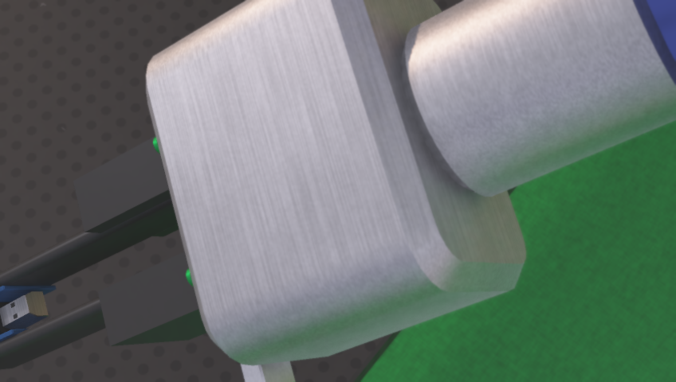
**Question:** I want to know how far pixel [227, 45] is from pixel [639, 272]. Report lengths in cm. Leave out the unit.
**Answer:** 127.9

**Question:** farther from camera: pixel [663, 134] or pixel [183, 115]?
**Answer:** pixel [663, 134]

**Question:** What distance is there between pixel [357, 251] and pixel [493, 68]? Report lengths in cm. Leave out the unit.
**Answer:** 4.6

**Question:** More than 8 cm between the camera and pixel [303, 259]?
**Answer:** Yes.

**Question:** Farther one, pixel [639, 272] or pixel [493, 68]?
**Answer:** pixel [639, 272]

